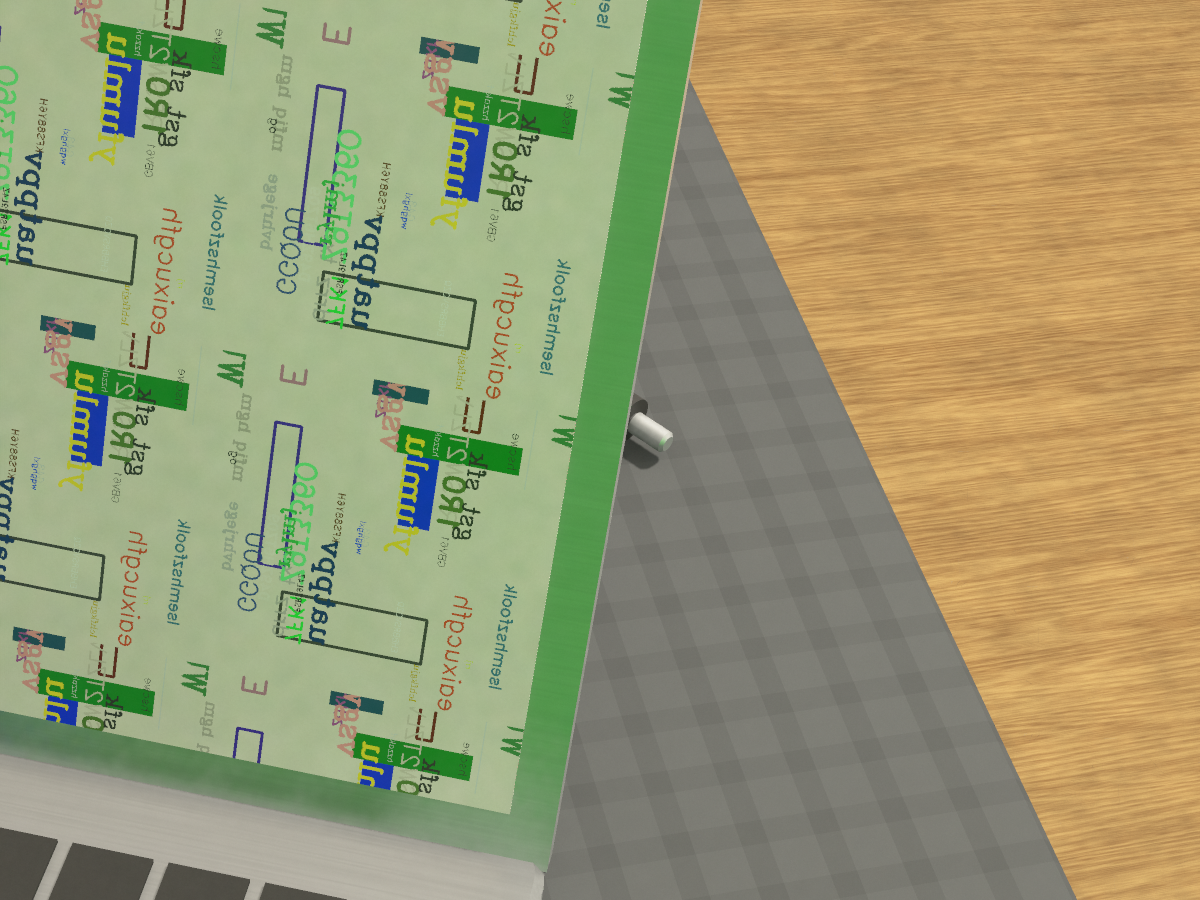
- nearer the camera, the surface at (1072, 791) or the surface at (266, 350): The surface at (266, 350)
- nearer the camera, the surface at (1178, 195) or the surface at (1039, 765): The surface at (1039, 765)
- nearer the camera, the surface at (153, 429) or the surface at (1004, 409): The surface at (153, 429)
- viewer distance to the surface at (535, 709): 43 centimeters
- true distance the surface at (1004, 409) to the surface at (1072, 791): 40 centimeters
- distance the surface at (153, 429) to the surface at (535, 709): 9 centimeters
